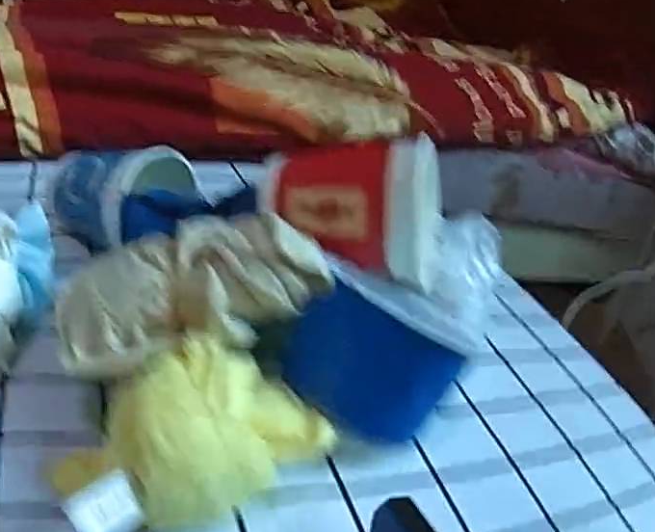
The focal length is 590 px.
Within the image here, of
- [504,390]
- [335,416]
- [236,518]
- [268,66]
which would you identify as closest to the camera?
[236,518]

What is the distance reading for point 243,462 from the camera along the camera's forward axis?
0.607 feet

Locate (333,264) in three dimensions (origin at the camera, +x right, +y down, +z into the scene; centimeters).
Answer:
(0.2, -0.1, 22.9)

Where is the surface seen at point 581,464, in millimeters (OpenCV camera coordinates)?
(137, 94, 275)

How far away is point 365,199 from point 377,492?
0.127 meters

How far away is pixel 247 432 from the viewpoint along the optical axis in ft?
0.624

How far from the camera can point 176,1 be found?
3.332 feet

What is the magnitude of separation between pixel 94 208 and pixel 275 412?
18.5cm

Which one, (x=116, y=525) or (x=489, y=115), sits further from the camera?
(x=489, y=115)

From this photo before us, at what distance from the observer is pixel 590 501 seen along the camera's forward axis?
0.826ft

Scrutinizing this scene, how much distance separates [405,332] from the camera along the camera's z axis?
0.214 m

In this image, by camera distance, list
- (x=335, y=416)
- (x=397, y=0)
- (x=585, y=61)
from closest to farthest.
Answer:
(x=335, y=416) → (x=585, y=61) → (x=397, y=0)

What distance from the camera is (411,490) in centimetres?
23.8

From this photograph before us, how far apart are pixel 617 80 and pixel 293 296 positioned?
1.132 metres

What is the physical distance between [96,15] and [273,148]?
460 mm

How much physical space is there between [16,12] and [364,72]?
56.5cm

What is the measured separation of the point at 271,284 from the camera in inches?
8.49

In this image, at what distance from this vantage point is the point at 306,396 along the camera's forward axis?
0.757 feet

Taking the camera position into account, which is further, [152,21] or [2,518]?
[152,21]

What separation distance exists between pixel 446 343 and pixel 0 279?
0.194m

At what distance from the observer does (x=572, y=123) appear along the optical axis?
852mm

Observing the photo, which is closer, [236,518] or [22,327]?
[236,518]

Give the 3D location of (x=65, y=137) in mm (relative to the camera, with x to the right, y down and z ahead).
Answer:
(-246, -131, 524)
